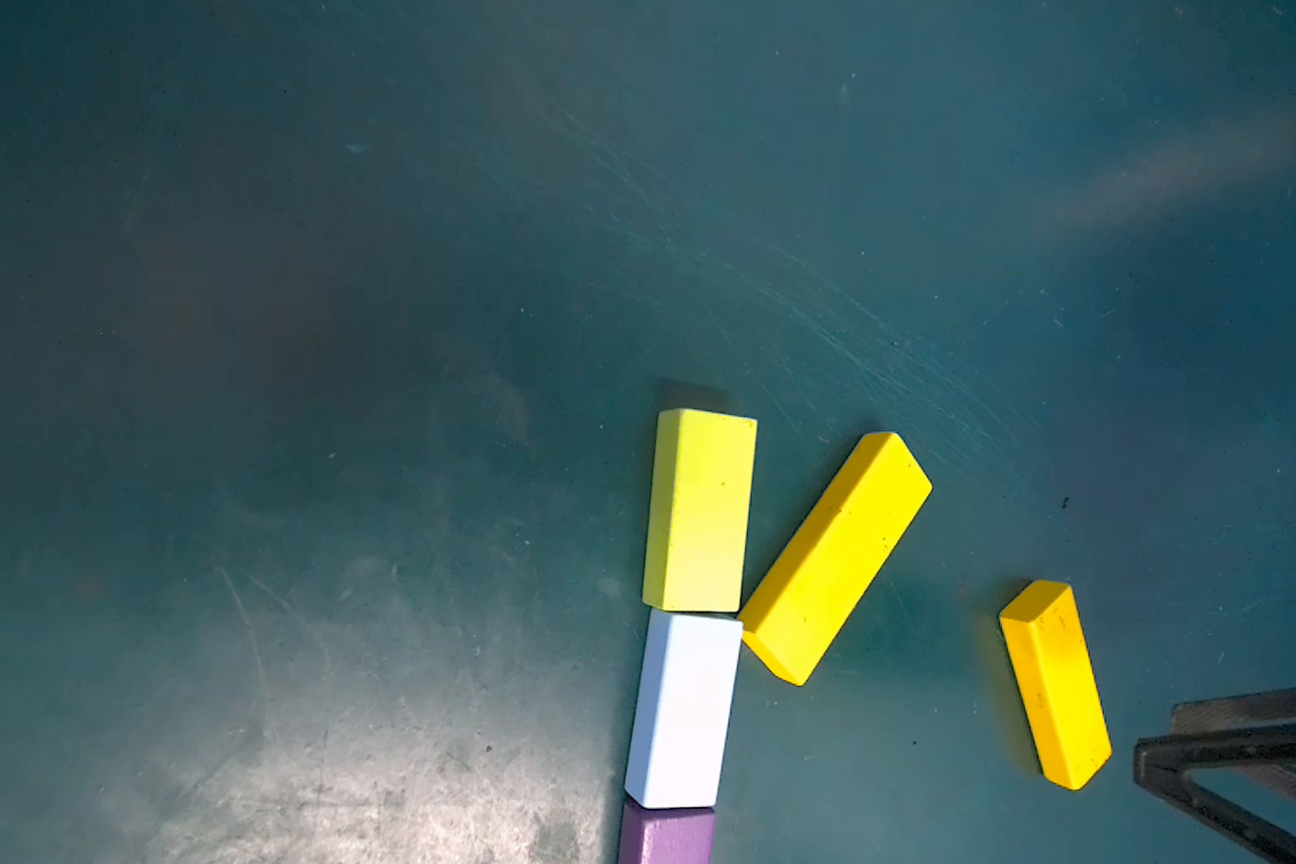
Let me know the length of the orange-yellow block at (1043, 629). Report lengths in millimeters. 94
Determine the physical width of the orange-yellow block at (1043, 629). Report lengths in millimeters. 34
How far does the camera sit from the orange-yellow block at (1043, 629) (millimeters)? 270
